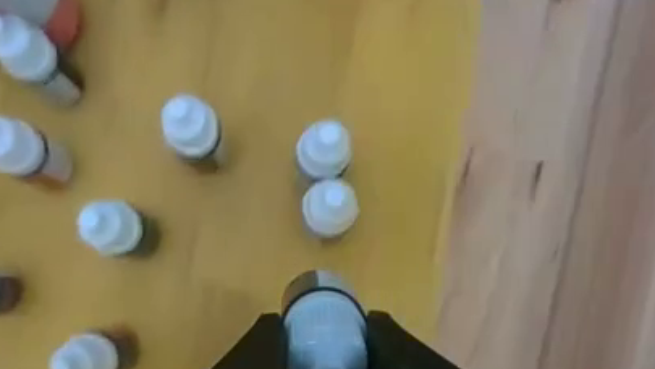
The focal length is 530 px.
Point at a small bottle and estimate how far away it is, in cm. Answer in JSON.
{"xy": [15, 148], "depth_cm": 16.8}
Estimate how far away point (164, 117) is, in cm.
17.2
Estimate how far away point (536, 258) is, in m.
0.195
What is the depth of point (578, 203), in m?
0.196
